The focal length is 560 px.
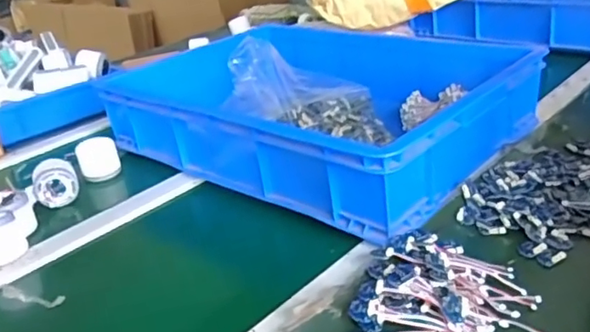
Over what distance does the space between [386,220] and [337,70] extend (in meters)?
0.506

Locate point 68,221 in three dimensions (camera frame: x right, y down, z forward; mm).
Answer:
(-329, 81, 834)

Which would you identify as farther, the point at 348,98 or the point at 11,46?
the point at 11,46

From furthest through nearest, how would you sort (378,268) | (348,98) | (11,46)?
(11,46) > (348,98) > (378,268)

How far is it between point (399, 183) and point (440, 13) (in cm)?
84.9

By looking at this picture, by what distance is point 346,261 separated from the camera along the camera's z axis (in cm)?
60.3

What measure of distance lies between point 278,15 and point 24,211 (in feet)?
3.580

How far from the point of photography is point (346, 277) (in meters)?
0.566

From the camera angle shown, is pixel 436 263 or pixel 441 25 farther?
pixel 441 25

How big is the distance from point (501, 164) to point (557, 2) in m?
0.532

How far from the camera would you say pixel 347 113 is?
851 millimetres

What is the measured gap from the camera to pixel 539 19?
1140 mm

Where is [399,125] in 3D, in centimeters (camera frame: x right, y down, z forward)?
(17.1, -6.7, 91.7)

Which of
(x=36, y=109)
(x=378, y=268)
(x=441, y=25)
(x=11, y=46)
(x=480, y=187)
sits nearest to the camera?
(x=378, y=268)

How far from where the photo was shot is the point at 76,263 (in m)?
0.838

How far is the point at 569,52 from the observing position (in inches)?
44.75

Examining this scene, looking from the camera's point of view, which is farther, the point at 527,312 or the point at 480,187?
the point at 480,187

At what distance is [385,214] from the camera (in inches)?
23.60

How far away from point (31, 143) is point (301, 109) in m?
0.526

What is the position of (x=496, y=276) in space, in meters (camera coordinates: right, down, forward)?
(0.201, 0.110, 0.552)

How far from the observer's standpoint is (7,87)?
1089mm

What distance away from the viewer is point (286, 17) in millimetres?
1649

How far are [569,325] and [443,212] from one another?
200 mm
